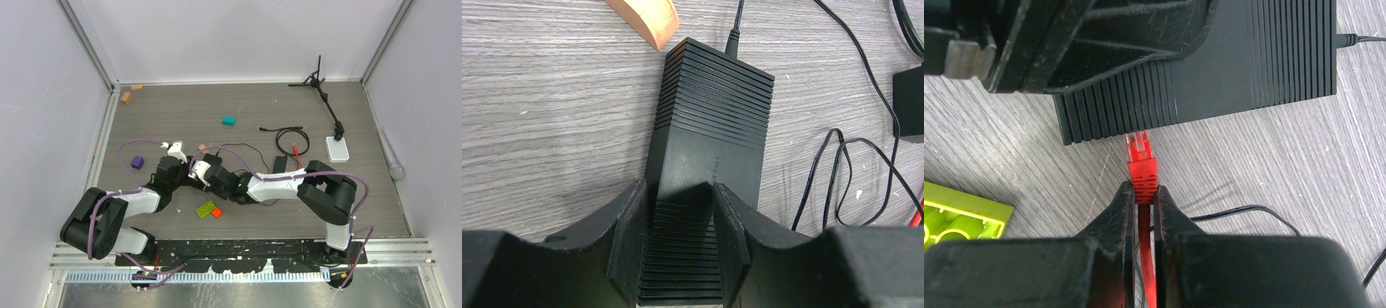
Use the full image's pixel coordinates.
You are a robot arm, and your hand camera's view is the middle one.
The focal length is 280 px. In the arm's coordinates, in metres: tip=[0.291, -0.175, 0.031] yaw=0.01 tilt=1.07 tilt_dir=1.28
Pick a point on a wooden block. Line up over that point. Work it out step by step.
Wooden block: pixel (648, 19)
Spot straight below the gripper: (680, 189)
Error right in the picture ≈ -0.019 m
Error up in the picture ≈ 0.094 m
Picture right, in the arm's axes = (cos(yaw), sin(yaw)) = (cos(0.01), sin(0.01)) = (1.000, 0.010)
Picture up, in the arm's axes = (-sin(yaw), cos(yaw)) = (-0.010, 1.000)
Move = error right × picture right + error up × picture up = -0.019 × (1.000, 0.010) + 0.094 × (-0.010, 1.000) = (-0.020, 0.094) m
New position = tip + move = (0.291, -0.175) + (-0.020, 0.094) = (0.271, -0.081) m
Distance to move = √((-0.020)² + 0.094²) = 0.096 m
Lined up to begin with (within 0.02 m)? 0.096 ≥ 0.02, so no
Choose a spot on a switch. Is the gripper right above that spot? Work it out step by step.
Switch: pixel (711, 128)
Spot straight below the gripper: (680, 189)
Error right in the picture ≈ 0.013 m
Error up in the picture ≈ 0.033 m
Picture right, in the arm's axes = (cos(yaw), sin(yaw)) = (cos(0.01), sin(0.01)) = (1.000, 0.010)
Picture up, in the arm's axes = (-sin(yaw), cos(yaw)) = (-0.010, 1.000)
Move = error right × picture right + error up × picture up = 0.013 × (1.000, 0.010) + 0.033 × (-0.010, 1.000) = (0.013, 0.033) m
New position = tip + move = (0.291, -0.175) + (0.013, 0.033) = (0.304, -0.142) m
Distance to move = √(0.013² + 0.033²) = 0.035 m
Lined up (within 0.02 m)? 0.035 ≥ 0.02, so no
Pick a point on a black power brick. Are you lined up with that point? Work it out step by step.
Black power brick: pixel (922, 103)
Spot straight below the gripper: (680, 189)
Error right in the picture ≈ 0.258 m
Error up in the picture ≈ 0.083 m
Picture right, in the arm's axes = (cos(yaw), sin(yaw)) = (cos(0.01), sin(0.01)) = (1.000, 0.010)
Picture up, in the arm's axes = (-sin(yaw), cos(yaw)) = (-0.010, 1.000)
Move = error right × picture right + error up × picture up = 0.258 × (1.000, 0.010) + 0.083 × (-0.010, 1.000) = (0.257, 0.086) m
New position = tip + move = (0.291, -0.175) + (0.257, 0.086) = (0.548, -0.089) m
Distance to move = √(0.257² + 0.086²) = 0.271 m
Lined up (within 0.02 m)? 0.271 ≥ 0.02, so no
